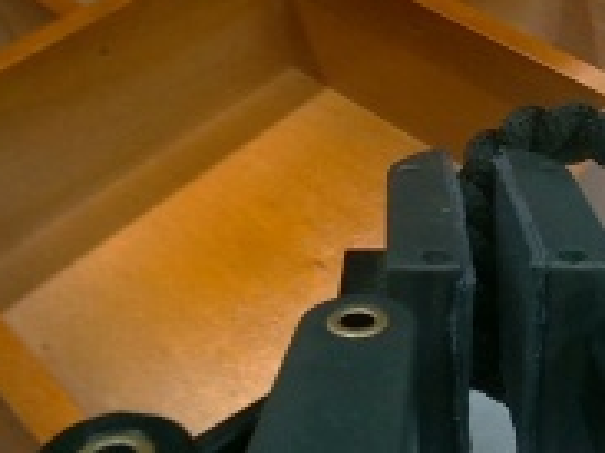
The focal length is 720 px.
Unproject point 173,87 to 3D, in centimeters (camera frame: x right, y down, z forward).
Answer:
(-3.7, -4.1, 22.2)

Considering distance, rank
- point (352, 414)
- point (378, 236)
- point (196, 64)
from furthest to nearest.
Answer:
point (196, 64) > point (378, 236) > point (352, 414)

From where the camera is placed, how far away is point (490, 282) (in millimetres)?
96

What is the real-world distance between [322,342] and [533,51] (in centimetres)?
11.9

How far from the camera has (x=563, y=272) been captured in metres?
0.077

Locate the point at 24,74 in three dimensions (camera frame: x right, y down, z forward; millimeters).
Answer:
(-67, -37, 191)

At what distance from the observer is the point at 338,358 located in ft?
0.232

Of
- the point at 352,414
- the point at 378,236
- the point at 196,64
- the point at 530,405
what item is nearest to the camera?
the point at 352,414

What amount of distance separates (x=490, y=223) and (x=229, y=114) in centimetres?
15.2

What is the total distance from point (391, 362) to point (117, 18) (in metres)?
0.158

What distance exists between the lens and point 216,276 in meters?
0.199

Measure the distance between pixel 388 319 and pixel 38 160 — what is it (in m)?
0.153

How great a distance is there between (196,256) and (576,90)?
11.0cm

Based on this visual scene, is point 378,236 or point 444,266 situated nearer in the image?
point 444,266

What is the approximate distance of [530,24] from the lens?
21.2cm

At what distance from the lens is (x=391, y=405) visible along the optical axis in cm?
6.4

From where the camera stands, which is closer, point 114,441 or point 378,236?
point 114,441

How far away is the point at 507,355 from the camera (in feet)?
0.295

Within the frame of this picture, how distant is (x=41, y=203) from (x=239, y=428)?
0.152 meters

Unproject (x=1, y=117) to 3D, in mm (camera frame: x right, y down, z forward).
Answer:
(-73, -27, 193)

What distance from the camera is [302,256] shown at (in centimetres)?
19.9

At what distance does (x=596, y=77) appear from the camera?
0.157 m
